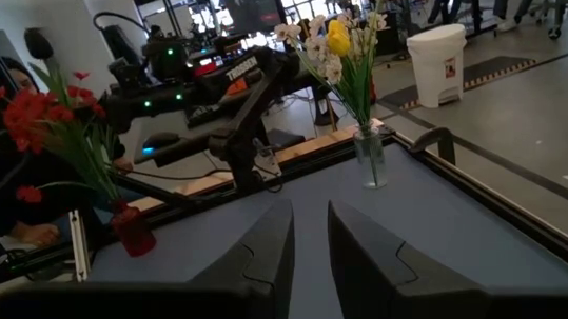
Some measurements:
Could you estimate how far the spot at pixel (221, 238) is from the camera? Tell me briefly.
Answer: It's about 68 centimeters away.
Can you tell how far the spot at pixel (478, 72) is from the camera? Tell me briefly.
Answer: 350 centimeters.
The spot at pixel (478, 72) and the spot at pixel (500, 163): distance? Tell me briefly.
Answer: 179 centimeters or so.
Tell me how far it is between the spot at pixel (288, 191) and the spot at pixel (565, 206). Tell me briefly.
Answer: Around 163 centimeters.
